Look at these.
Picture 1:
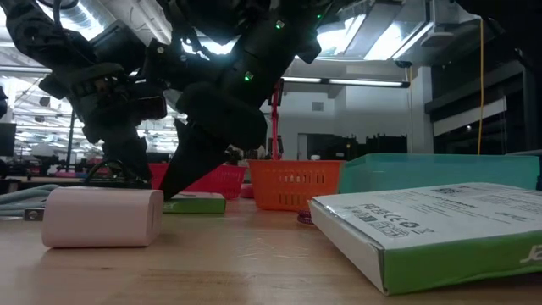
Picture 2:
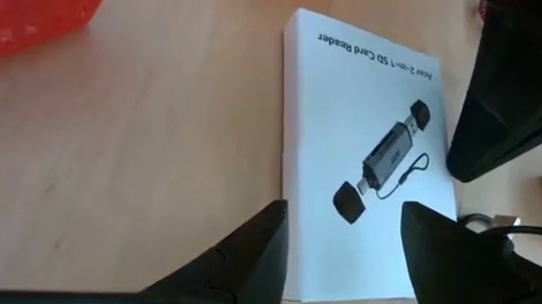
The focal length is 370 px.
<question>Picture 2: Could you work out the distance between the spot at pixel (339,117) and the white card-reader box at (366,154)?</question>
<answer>20mm</answer>
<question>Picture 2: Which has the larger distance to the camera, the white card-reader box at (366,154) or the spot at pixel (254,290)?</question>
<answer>the white card-reader box at (366,154)</answer>
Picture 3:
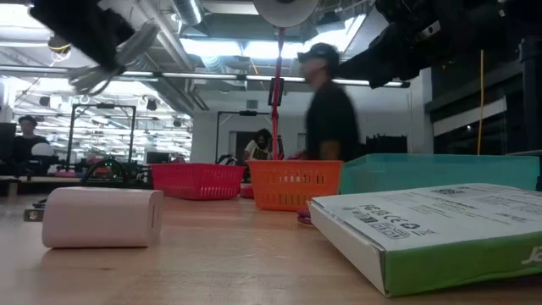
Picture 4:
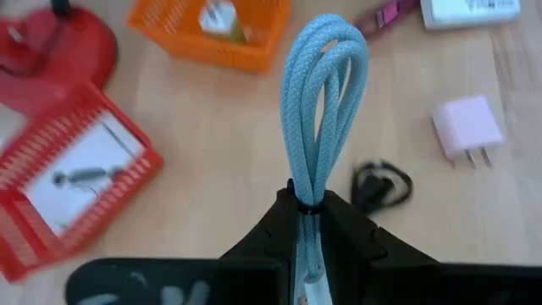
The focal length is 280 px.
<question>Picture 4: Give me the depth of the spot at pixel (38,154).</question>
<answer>263mm</answer>
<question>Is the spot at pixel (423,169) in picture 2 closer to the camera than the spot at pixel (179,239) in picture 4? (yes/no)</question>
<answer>yes</answer>
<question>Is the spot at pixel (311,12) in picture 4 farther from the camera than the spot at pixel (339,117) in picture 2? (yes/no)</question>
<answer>yes</answer>
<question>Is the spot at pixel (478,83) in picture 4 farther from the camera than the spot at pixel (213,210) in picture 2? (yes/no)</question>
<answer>yes</answer>
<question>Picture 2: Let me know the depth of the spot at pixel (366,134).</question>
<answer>157mm</answer>
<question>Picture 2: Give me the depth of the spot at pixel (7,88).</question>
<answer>115mm</answer>
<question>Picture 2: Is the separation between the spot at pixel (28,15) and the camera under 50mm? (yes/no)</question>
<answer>no</answer>
